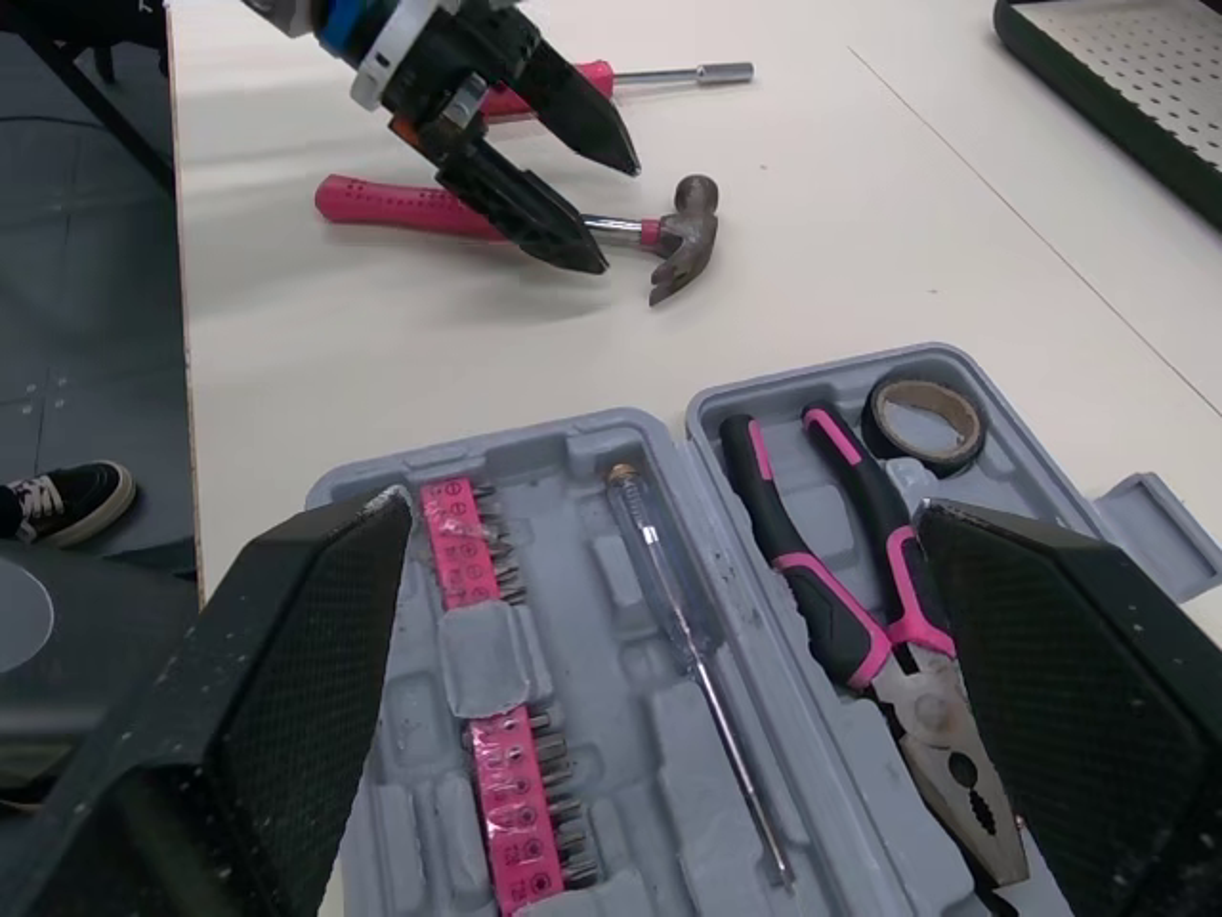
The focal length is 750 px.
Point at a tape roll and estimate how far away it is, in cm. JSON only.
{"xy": [909, 392], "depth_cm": 28.5}
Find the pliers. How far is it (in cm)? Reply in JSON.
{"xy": [898, 660], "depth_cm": 22.6}
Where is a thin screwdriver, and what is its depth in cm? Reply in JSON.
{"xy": [631, 497], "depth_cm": 25.0}
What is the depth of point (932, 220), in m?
0.372
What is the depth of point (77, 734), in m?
0.305
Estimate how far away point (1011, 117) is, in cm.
43.6
